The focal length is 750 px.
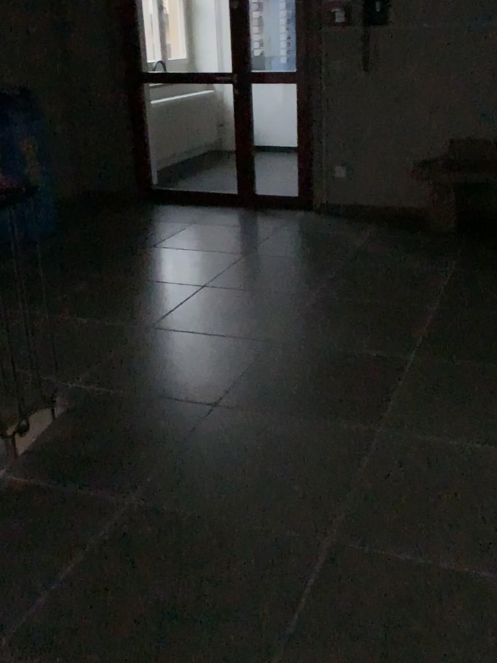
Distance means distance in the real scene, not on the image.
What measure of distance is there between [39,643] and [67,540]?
0.41 m

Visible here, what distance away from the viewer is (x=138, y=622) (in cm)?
202

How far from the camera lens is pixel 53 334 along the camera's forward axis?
152 inches

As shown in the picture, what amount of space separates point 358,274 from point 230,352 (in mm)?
1291

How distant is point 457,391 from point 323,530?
1065 mm

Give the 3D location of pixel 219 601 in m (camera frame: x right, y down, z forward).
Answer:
(-0.08, 0.72, 2.07)

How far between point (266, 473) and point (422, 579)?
2.30 feet

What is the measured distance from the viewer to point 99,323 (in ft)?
13.1

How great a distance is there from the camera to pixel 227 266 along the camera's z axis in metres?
4.77

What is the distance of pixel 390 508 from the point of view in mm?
2406

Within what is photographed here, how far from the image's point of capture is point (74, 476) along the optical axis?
8.80 ft

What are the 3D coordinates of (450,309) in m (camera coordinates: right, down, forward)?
(1.07, -0.11, 3.93)

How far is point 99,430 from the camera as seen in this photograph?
297 cm

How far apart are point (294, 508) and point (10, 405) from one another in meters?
1.38

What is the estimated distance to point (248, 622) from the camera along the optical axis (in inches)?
78.5

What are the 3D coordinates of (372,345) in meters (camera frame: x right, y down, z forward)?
(0.59, 0.07, 3.58)

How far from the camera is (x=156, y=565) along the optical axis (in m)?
2.23
